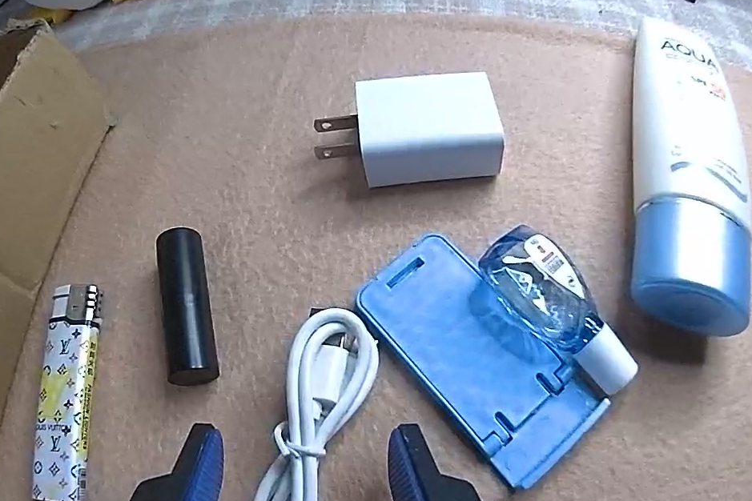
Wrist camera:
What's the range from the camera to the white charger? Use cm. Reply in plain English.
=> From the lens, the white charger is about 14.6cm away.
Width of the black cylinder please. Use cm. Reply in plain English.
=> In reality, the black cylinder is 1.6cm wide.
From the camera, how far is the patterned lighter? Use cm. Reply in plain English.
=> The distance between the lens and the patterned lighter is 17.0cm.
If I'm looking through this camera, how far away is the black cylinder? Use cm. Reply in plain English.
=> The distance between the lens and the black cylinder is 16.0cm.
